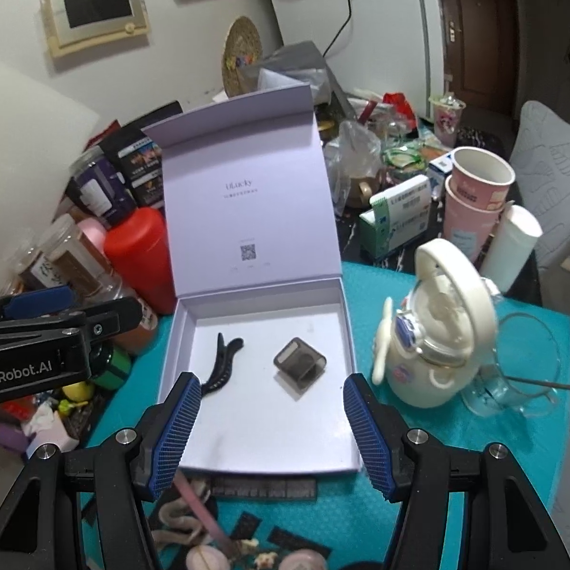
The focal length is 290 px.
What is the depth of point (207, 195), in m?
0.360
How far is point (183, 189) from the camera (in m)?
0.365
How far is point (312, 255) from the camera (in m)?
0.347
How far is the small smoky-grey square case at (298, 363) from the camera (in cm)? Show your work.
Physical size ≈ 4.4 cm
Endpoints: (286, 376), (314, 349)
Size in the image = √((314 - 286)² + (376 - 349)²) = 39 px
Distance from the camera = focal length · physical size / size in the image = 290 · 4.4 / 39 = 32.7 cm
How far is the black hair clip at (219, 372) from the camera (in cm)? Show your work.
Physical size ≈ 7.1 cm
Endpoints: (213, 393), (230, 340)
Size in the image = √((230 - 213)² + (393 - 340)²) = 56 px
Distance from the camera = focal length · physical size / size in the image = 290 · 7.1 / 56 = 36.8 cm
